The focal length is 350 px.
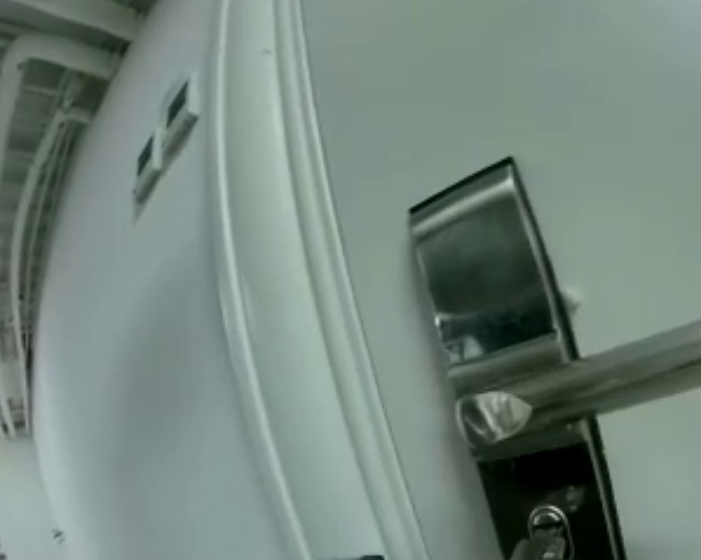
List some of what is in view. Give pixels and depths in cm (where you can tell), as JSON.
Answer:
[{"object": "key", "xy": [538, 544]}, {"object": "lever handle", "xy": [678, 366], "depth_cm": 7.2}, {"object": "metal lock plate", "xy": [493, 287], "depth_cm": 17.2}]

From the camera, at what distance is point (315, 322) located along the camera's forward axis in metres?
0.262

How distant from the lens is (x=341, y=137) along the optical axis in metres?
0.285

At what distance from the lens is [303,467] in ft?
0.786

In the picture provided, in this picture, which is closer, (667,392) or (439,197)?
(667,392)

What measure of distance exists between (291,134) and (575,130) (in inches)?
8.87

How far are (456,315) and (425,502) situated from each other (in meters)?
0.121

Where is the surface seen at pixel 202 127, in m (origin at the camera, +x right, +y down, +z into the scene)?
(-0.186, -0.192, 0.460)

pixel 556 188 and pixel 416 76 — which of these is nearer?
pixel 556 188

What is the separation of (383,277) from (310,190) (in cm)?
10.2

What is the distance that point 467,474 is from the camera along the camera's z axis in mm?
173

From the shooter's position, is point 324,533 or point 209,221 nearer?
point 324,533

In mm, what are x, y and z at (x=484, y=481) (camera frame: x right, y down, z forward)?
(67, 105, 156)

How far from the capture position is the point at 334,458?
0.230 meters

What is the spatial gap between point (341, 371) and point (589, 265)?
170 mm

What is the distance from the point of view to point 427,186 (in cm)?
22.2

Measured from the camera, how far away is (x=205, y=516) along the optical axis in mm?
387

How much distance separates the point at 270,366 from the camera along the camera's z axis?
0.270m
